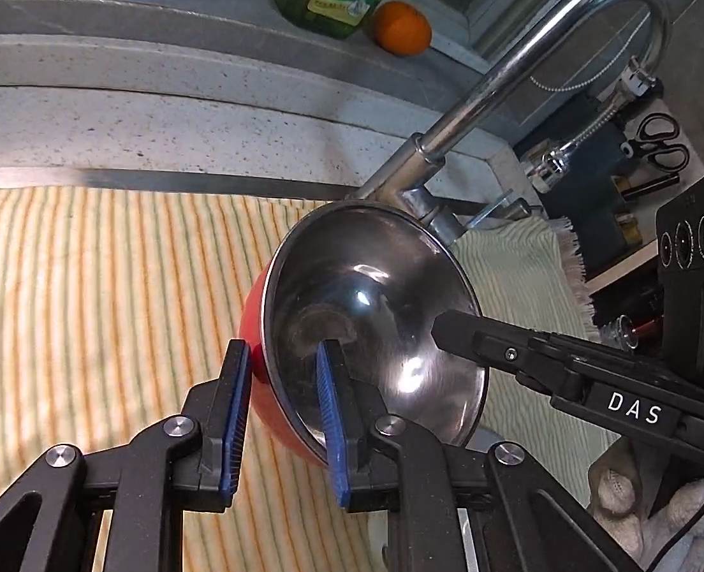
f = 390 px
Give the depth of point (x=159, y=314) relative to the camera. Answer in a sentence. Measured from the camera, point (x=159, y=314) is 19.1 centimeters away.
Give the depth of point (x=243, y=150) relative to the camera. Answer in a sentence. Measured from the camera, point (x=243, y=150) is 31.7 centimeters away.
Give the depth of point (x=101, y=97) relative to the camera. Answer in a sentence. Measured from the camera, point (x=101, y=97) is 25.1 centimeters away.
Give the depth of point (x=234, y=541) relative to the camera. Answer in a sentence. Measured from the camera, point (x=234, y=541) is 16.4 centimeters away.
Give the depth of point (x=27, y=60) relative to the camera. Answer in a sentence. Measured from the camera, point (x=27, y=60) is 18.9 centimeters away.
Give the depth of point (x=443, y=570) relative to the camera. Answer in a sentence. Measured from the camera, point (x=443, y=570) is 4.8 centimeters away.
